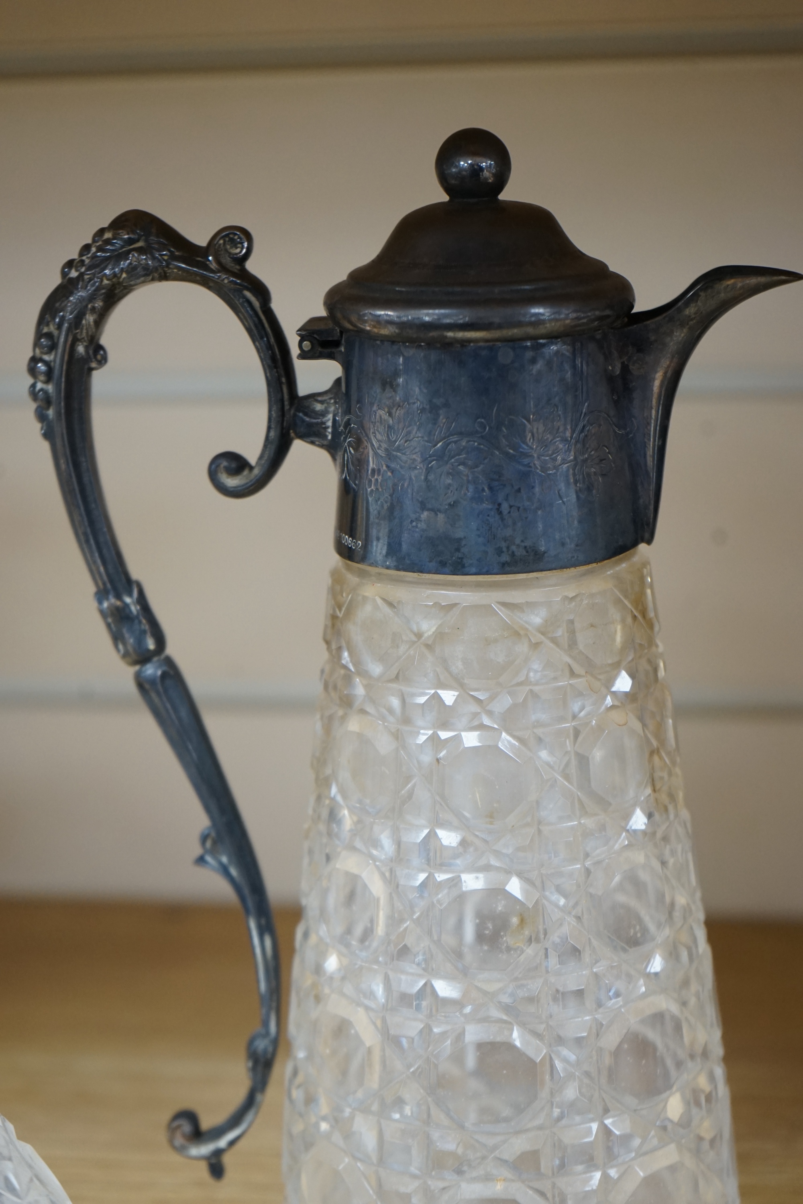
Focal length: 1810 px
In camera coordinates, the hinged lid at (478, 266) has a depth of 40 cm.
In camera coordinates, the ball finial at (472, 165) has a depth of 42 cm.
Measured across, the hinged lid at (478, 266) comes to 7 cm.
